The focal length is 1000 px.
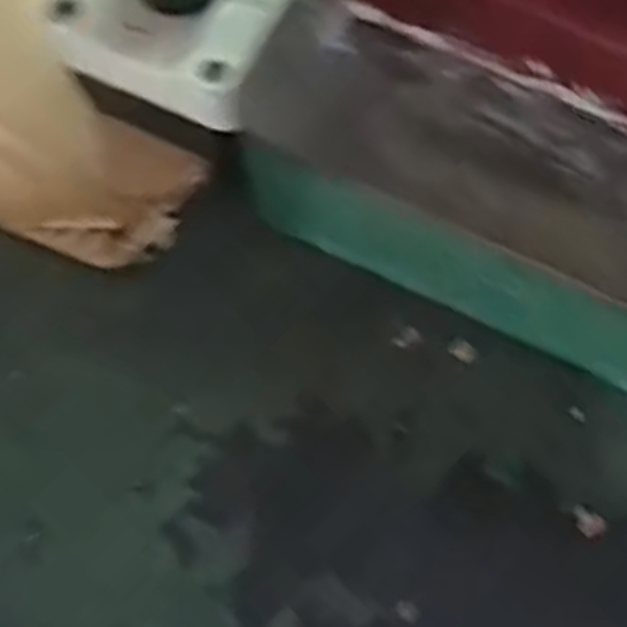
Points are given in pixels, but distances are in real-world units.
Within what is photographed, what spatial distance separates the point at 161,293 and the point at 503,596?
143 mm

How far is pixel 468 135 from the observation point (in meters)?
0.268

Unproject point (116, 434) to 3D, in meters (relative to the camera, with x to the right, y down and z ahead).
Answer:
(-0.062, 0.038, 0.323)

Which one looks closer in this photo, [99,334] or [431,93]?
[431,93]

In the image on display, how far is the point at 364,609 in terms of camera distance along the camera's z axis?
303 millimetres

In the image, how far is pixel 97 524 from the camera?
316 millimetres

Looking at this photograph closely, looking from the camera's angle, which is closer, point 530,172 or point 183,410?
point 530,172

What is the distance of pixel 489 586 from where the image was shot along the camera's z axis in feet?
0.992

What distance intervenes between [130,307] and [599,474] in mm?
159

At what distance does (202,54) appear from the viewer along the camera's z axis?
11.54 inches

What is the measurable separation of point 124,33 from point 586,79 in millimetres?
136

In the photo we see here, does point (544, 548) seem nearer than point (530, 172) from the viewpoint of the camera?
No

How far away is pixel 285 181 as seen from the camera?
0.988 ft

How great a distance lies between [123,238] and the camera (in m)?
0.331

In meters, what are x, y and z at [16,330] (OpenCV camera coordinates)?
(-0.095, 0.005, 0.331)

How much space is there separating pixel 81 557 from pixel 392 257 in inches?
5.13

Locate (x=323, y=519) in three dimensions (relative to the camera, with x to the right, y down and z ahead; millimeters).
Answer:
(3, 62, 309)

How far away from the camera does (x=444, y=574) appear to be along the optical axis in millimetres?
304

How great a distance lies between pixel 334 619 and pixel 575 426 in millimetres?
94

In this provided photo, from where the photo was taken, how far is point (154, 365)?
32.7 centimetres

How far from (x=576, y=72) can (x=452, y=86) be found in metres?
0.036
